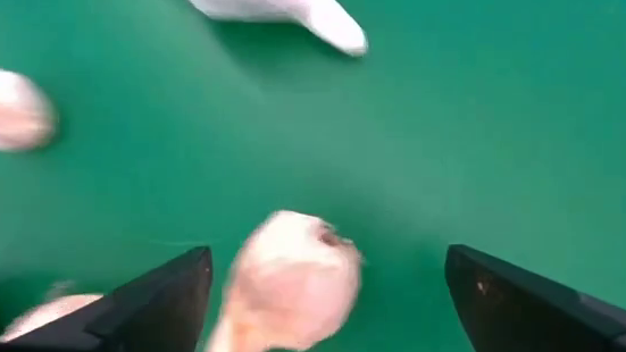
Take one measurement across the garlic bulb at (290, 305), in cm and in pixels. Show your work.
Real size: about 3.9 cm
Opposite edges: (226, 287), (345, 321)
Apparent size = sqrt((345 - 226)^2 + (321 - 287)^2) = 124 px
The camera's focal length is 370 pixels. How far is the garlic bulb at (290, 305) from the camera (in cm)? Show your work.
Distance = focal length * real size / apparent size = 370 * 3.9 / 124 = 11.6 cm
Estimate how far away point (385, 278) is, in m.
0.139
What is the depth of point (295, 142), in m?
0.149
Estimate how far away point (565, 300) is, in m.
0.067
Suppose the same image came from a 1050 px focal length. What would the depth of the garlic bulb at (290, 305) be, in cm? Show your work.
Distance = focal length * real size / apparent size = 1050 * 3.9 / 124 = 33.0 cm
